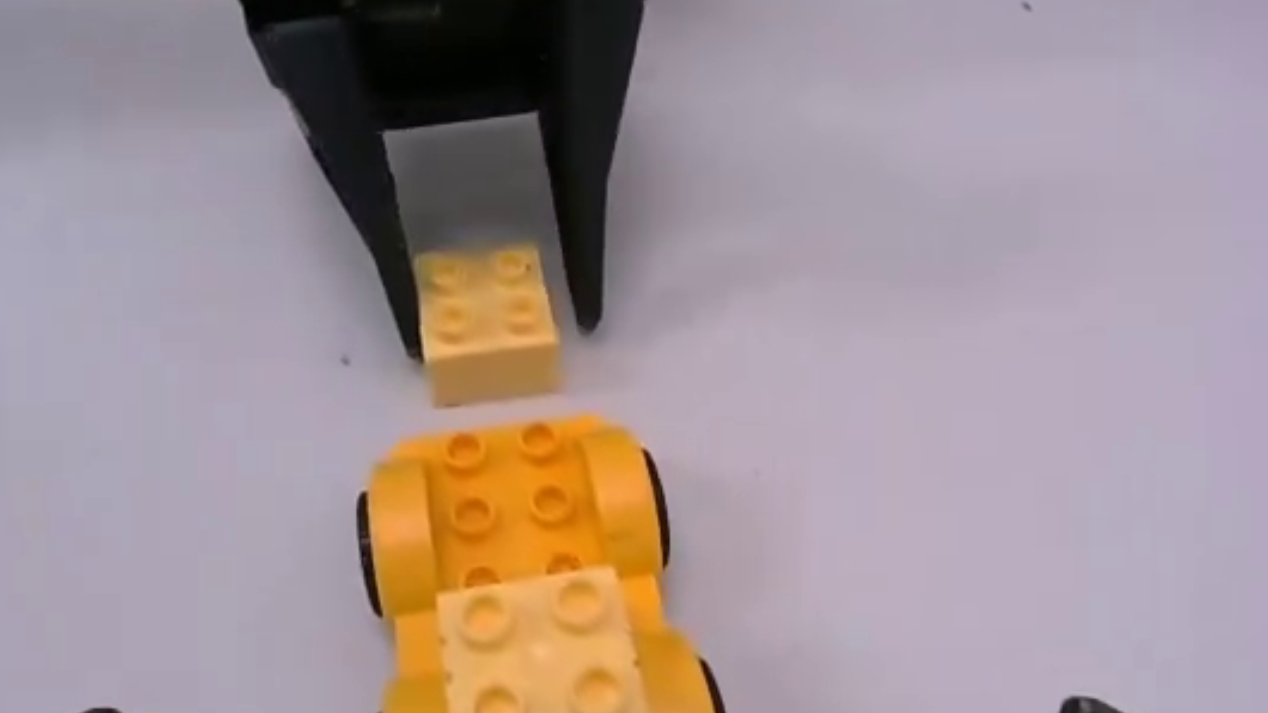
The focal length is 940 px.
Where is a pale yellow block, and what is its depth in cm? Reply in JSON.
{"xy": [489, 324], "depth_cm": 22.6}
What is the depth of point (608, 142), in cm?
22.6
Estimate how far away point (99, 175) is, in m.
0.290
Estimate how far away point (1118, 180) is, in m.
0.290
